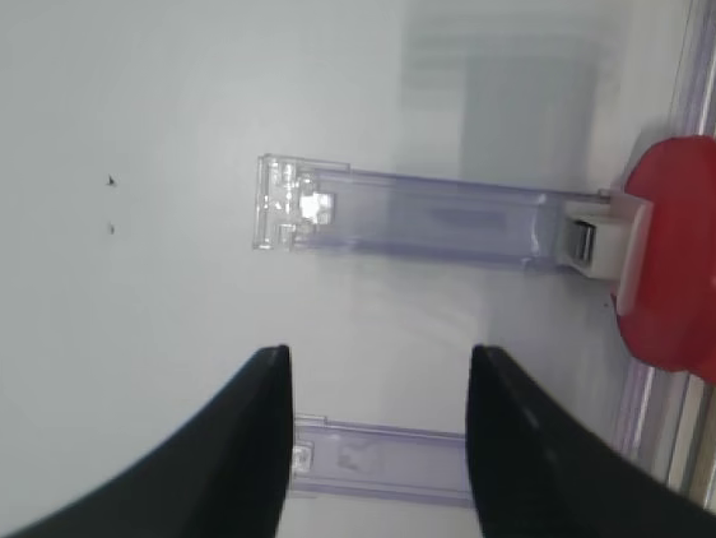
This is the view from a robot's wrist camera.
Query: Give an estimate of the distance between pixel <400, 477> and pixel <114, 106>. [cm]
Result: 20.4cm
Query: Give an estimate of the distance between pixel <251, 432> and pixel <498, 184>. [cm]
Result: 19.2cm
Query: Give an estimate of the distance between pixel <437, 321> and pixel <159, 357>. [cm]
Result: 12.3cm
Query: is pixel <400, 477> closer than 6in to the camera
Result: No
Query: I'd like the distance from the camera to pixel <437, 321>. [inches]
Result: 10.8in
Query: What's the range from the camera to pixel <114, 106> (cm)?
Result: 25.5cm
